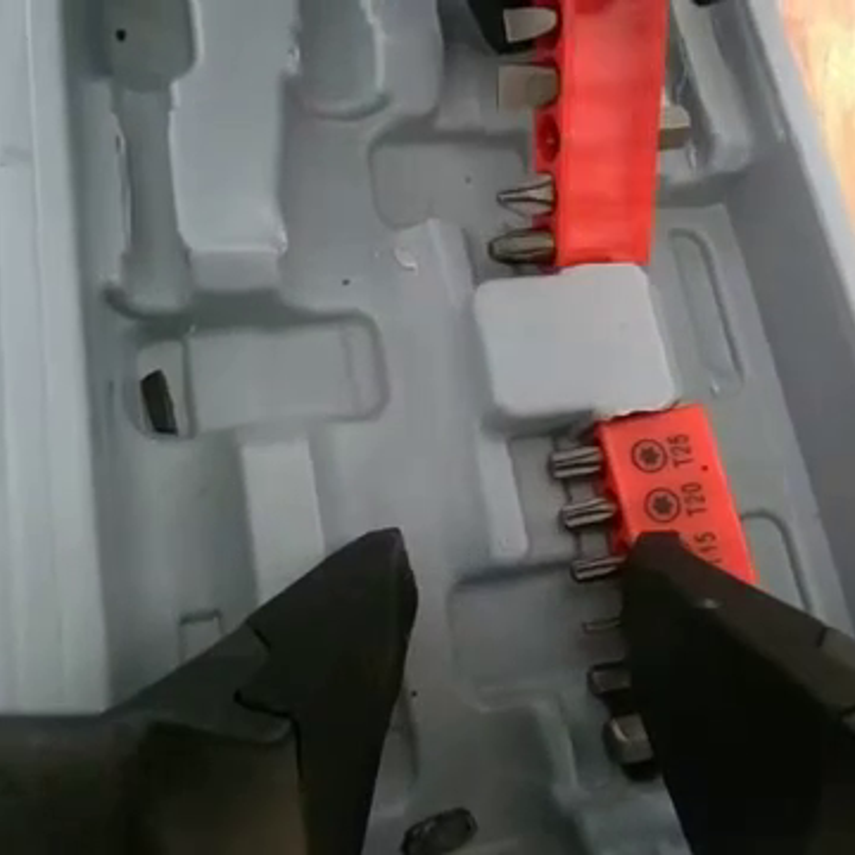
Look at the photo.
How far ahead of the fingertips, along the approach axis, is the red bit holder at pixel (602,48)? Measure in inches. A rough figure will do. Leave out the unit. 1
What's the image-vertical offset of the red bit holder at pixel (602,48) from the gripper's line in the wrist camera? Measure in inches. A rough figure will do. Leave out the unit. Count up as positive. 3
In order to align with the red bit holder at pixel (602,48), should the arm translate left or right? right
